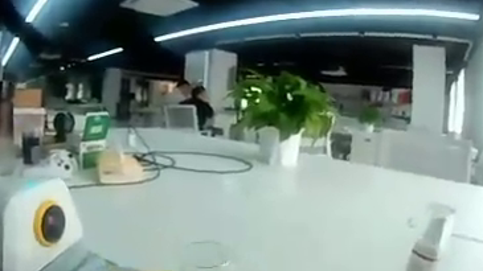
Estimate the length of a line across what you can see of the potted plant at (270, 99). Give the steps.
Actual span ≈ 27.6 cm
Edge pixels: (246, 74), (303, 134)
Span in the image = √((303 − 246)² + (134 − 74)²) = 83 px
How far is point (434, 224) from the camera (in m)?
0.177
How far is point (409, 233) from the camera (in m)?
0.399
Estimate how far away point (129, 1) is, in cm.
367.8
